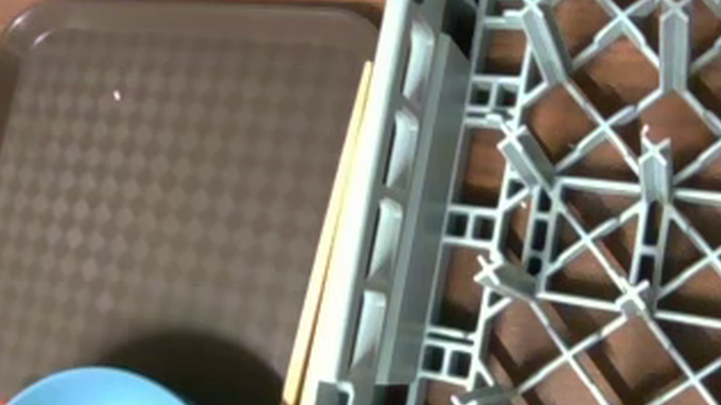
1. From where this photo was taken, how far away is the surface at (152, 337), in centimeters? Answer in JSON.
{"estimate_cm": 44}
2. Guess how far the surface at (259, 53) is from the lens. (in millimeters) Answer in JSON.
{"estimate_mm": 447}
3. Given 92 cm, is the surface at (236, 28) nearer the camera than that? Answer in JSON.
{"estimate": true}
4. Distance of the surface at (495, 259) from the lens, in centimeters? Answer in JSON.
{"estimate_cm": 35}
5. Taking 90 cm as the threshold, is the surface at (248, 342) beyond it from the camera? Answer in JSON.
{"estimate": false}
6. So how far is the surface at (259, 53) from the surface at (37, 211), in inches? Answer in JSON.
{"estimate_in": 7}
